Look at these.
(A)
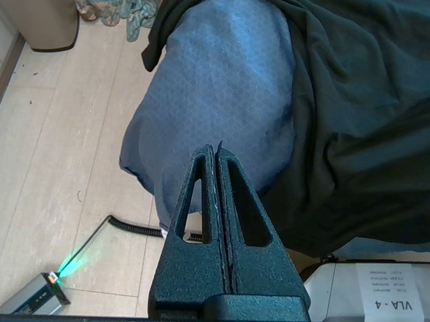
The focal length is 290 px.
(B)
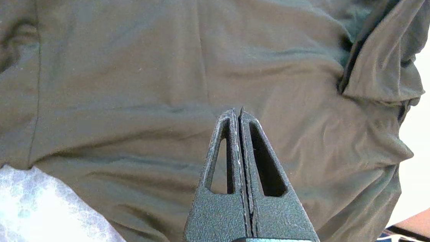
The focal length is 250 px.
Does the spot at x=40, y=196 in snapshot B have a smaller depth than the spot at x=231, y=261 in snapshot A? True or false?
false
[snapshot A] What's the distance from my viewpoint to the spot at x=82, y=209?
about 89.4 cm
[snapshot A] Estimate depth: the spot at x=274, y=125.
about 28.6 cm
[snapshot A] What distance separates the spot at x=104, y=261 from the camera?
about 82.6 cm
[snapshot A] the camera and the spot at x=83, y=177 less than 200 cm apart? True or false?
true
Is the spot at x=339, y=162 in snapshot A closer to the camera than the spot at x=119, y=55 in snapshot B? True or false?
false
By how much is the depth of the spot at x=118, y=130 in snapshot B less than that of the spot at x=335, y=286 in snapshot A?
37.0 cm
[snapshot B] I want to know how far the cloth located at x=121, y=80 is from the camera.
about 16.6 cm
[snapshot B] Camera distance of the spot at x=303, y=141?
about 27.3 cm
